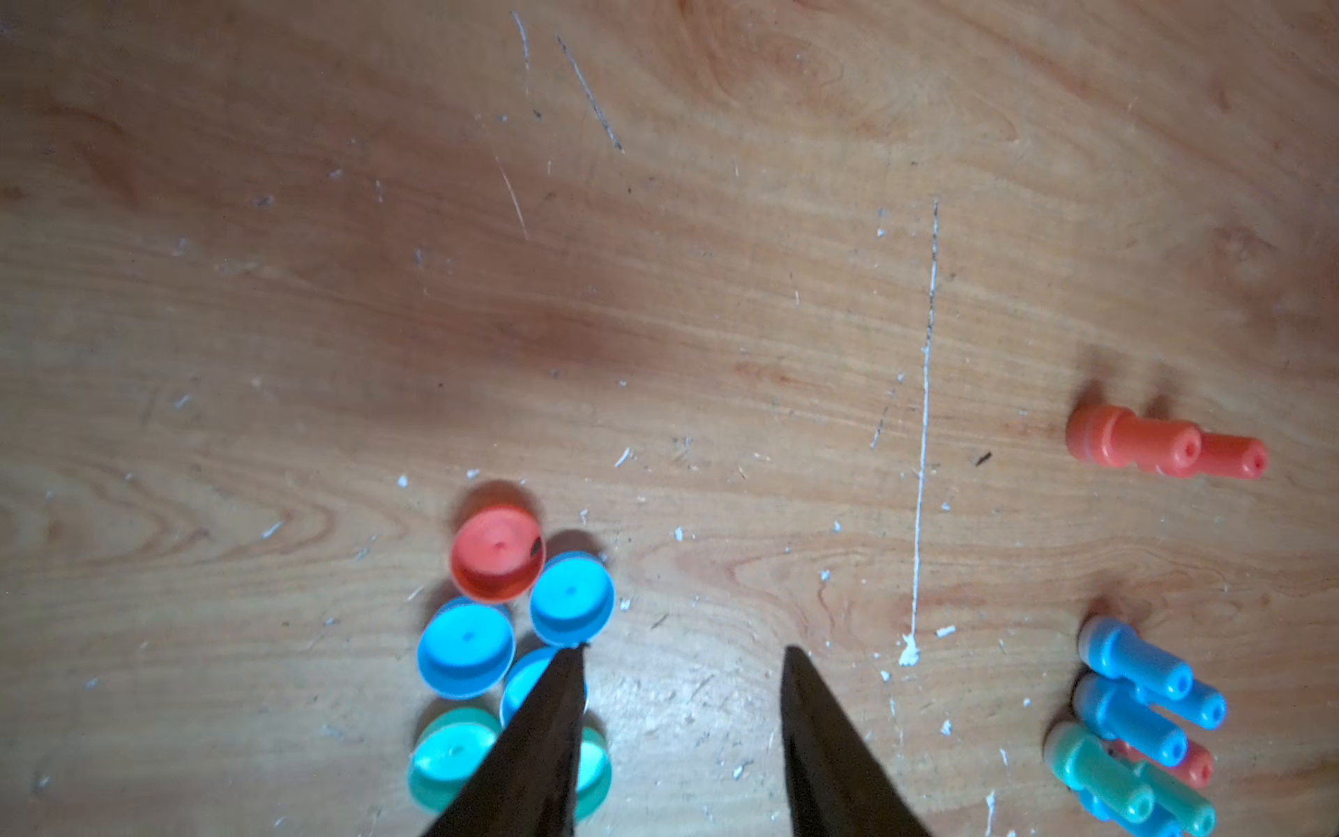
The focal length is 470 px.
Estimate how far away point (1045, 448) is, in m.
0.22
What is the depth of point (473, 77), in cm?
13.4
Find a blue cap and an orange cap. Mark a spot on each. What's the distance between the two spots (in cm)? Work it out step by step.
Blue cap: at (574, 591), depth ≈ 14.9 cm
Orange cap: at (495, 565), depth ≈ 14.4 cm
Difference across the image ≈ 2.5 cm
Depth difference = 14.9 - 14.4 = 0.5 cm
Straight-line distance = sqrt(difference across the image^2 + depth difference^2) = sqrt(2.5^2 + 0.5^2) = 2.5 cm
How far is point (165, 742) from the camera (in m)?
0.12
